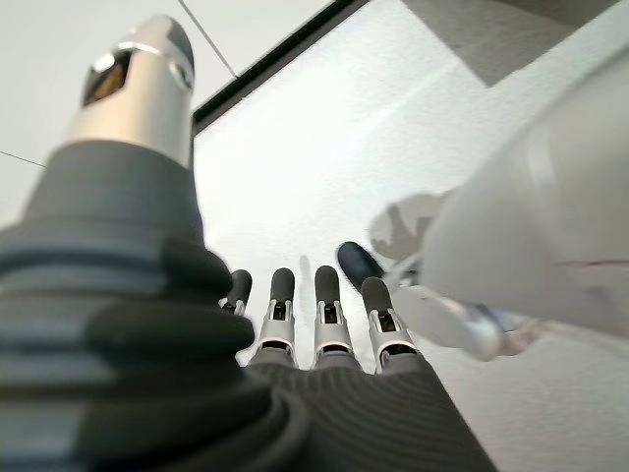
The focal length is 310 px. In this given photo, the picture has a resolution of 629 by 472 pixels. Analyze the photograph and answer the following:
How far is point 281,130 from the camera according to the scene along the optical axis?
0.653 metres

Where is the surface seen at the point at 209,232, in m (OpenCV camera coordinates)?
(-0.175, 0.032, 0.647)

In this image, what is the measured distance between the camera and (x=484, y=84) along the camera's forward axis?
1.925 ft

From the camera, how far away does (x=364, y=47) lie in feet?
2.128

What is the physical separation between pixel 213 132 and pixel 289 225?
0.898 feet

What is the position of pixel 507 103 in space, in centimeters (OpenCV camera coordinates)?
(39.2, -20.7, 57.2)

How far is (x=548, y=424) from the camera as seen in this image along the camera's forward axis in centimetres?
49.7

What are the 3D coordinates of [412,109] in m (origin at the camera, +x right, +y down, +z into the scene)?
(0.232, -0.210, 0.604)

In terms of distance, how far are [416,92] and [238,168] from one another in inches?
15.23

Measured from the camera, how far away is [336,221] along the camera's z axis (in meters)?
0.595

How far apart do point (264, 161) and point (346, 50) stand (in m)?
0.290

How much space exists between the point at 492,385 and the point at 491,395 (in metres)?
0.015

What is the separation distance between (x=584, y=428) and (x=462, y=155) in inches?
18.84

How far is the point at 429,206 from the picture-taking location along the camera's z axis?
0.567 meters

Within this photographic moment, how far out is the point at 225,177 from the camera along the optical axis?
659 millimetres

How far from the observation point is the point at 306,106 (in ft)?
2.138

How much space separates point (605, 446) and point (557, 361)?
148 mm

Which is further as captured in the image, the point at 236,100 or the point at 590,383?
the point at 236,100

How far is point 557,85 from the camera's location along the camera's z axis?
55.9cm
